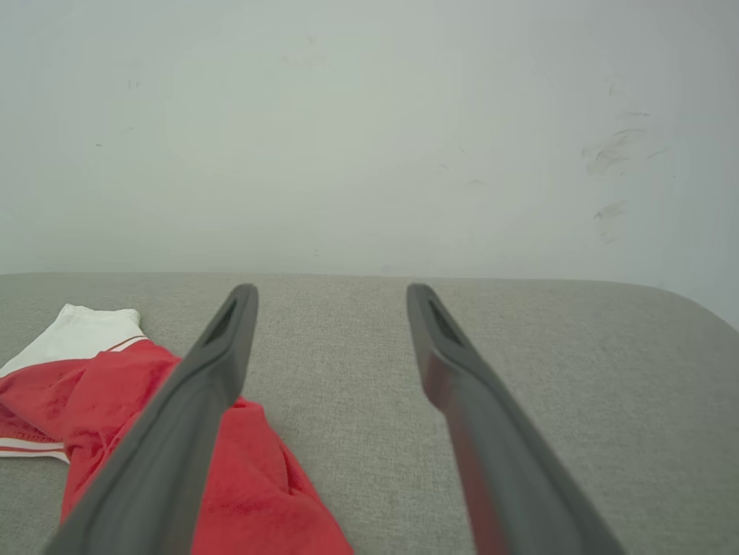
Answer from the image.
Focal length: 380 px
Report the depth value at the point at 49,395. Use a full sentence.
The camera's distance to the point at 49,395 comes out to 10.5 inches.
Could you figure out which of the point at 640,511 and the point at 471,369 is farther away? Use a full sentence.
Given the point at 640,511 and the point at 471,369, the farther one from the lens is the point at 640,511.
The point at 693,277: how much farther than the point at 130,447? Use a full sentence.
From the camera, the point at 693,277 is more distant than the point at 130,447 by 24.4 inches.
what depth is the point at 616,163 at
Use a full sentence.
From the viewpoint of this photo, the point at 616,163 is 23.3 inches away.
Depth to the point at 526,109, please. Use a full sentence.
In this image, the depth of the point at 526,109 is roughly 22.1 inches.
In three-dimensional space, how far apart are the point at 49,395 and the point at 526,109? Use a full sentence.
A straight line from the point at 49,395 to the point at 526,109 would be 25.8 inches long.
